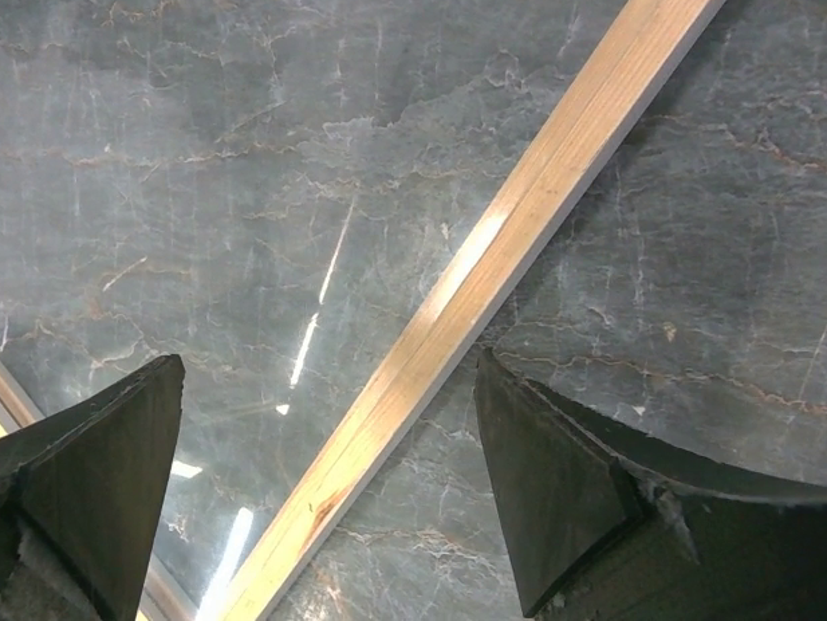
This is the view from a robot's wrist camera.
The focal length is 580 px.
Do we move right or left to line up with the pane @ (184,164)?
Left
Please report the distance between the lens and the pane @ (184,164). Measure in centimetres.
24.6 cm
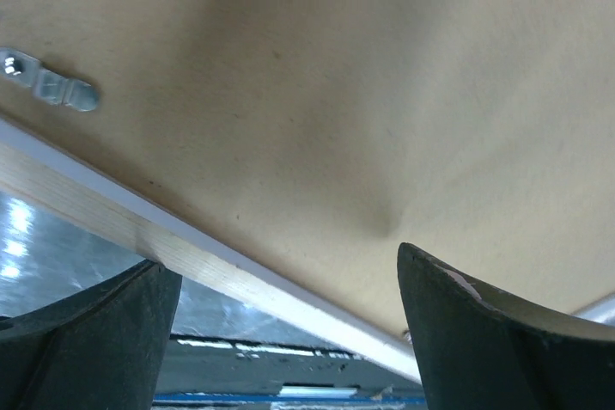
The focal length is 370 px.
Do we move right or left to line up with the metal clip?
Left
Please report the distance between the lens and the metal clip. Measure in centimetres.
9.8 cm
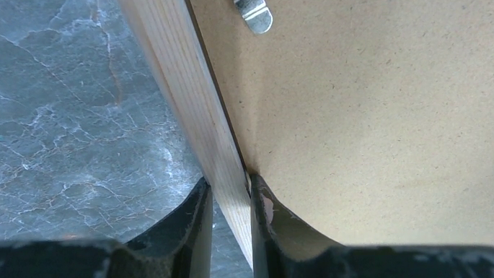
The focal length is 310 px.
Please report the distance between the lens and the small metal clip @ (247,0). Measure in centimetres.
10.3 cm
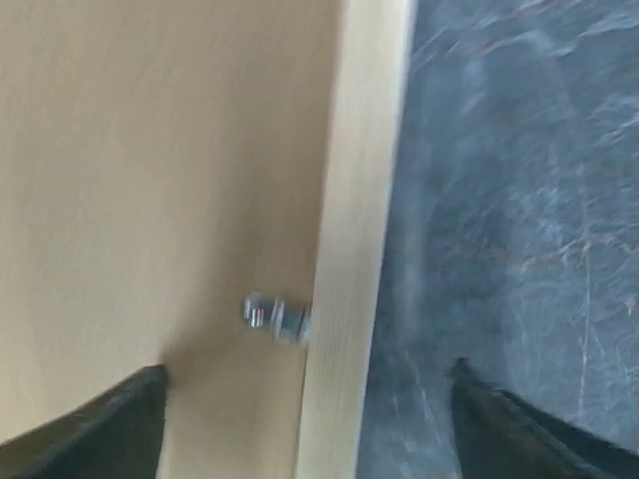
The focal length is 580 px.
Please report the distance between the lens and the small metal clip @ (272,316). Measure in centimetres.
15.1 cm
